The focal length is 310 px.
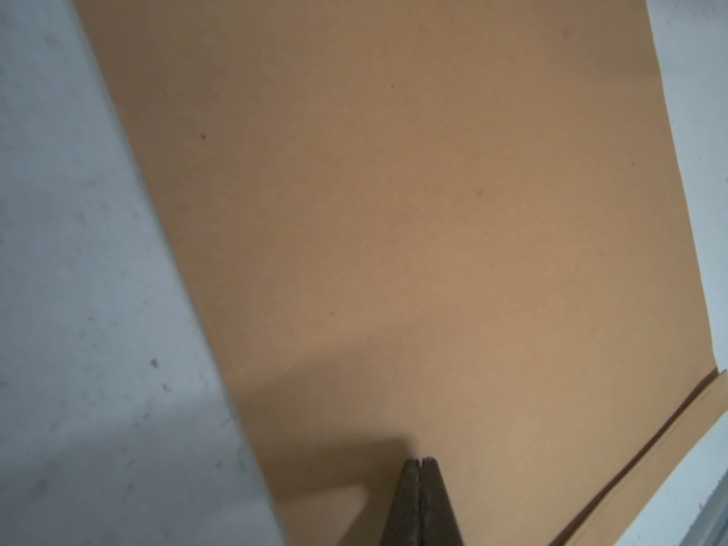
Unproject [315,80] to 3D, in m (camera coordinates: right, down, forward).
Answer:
(-0.013, -0.051, 0.091)

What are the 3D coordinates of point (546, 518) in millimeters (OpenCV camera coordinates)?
(72, 91, 108)

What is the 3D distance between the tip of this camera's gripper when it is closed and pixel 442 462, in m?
0.01

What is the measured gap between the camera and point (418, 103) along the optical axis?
0.10 metres

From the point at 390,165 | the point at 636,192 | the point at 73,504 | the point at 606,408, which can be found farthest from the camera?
the point at 636,192

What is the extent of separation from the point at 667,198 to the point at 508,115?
12.5 cm

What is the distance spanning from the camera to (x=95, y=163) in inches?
2.98

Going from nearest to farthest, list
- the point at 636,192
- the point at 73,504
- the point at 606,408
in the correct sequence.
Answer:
the point at 73,504, the point at 606,408, the point at 636,192

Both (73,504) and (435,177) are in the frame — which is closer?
(73,504)

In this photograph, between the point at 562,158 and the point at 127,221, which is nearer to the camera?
the point at 127,221

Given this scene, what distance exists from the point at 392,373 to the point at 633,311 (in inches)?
5.29

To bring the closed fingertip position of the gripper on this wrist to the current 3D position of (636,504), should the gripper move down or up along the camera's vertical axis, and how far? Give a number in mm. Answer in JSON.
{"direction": "down", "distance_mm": 51}

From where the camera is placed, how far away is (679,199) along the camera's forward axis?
0.536 ft

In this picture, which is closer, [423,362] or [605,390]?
[423,362]

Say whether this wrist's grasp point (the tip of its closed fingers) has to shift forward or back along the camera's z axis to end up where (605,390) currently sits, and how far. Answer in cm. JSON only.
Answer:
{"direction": "forward", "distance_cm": 3.4}

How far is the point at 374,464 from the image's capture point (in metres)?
0.09

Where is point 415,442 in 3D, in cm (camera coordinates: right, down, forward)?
(1.7, 5.0, 9.3)

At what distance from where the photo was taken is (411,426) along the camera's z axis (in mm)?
93

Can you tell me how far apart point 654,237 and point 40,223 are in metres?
0.24

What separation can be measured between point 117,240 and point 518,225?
12.2 cm

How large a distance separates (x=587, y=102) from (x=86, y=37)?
176 millimetres

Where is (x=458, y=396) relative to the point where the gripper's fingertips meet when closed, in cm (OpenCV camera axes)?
(2.1, -1.6, 0.7)

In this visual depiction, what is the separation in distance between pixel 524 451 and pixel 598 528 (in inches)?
2.32

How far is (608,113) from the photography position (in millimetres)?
141

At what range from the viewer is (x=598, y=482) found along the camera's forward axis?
0.12 metres

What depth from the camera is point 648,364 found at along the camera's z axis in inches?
5.49

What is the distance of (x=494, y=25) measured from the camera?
0.382 feet
